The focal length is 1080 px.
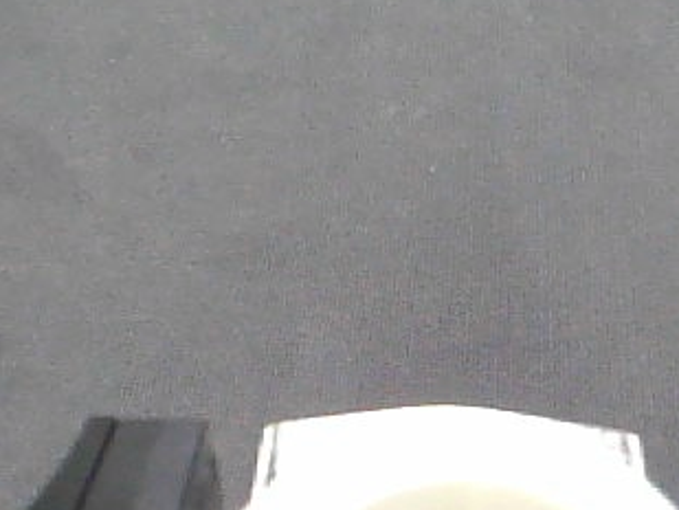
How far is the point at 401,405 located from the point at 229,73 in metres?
0.266

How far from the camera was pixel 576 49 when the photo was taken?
0.683 metres

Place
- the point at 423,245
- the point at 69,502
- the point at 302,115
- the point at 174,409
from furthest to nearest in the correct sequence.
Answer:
the point at 302,115
the point at 423,245
the point at 174,409
the point at 69,502

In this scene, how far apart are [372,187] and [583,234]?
0.396 feet

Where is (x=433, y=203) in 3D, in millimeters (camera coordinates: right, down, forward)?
(52, -29, 600)

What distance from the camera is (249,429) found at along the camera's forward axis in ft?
1.676

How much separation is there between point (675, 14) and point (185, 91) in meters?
0.325

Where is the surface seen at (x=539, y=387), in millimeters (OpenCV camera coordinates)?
(96, 64, 518)

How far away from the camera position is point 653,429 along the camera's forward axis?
1.617ft

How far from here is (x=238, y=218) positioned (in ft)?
1.968

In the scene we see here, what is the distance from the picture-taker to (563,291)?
55.6cm

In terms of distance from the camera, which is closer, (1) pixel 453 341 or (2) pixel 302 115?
(1) pixel 453 341

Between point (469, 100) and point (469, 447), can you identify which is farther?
point (469, 100)

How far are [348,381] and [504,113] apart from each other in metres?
0.212

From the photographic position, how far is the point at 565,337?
1.763 ft

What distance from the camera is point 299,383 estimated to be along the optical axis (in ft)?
1.726

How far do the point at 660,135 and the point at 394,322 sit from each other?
0.210m

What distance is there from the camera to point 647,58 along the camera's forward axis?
67.4cm

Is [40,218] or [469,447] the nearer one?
[469,447]

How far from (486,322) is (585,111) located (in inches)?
6.84

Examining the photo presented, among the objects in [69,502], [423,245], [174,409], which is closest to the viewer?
[69,502]

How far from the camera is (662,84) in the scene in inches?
25.92

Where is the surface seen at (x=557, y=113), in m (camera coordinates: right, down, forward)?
(0.131, -0.086, 0.644)
